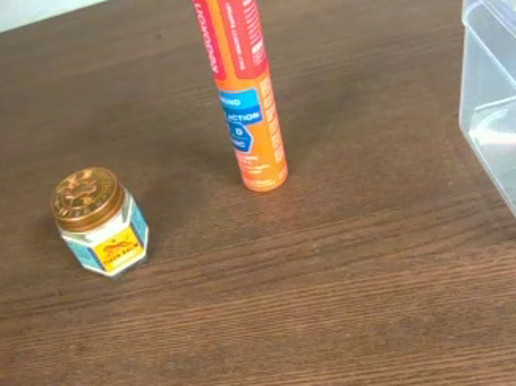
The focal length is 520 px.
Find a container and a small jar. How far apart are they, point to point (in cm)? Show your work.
Container: at (235, 51), depth ~ 23.9 cm
Small jar: at (97, 214), depth ~ 26.2 cm
Offset in the image plane ~ 10.1 cm
Depth offset = 26.2 - 23.9 = 2.3 cm
Distance = sqrt(offset in the image plane**2 + depth offset**2) = sqrt(10.1**2 + 2.3**2) = 10.4 cm
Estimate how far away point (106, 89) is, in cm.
43.4
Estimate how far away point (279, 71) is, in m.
0.382
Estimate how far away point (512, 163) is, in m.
0.239
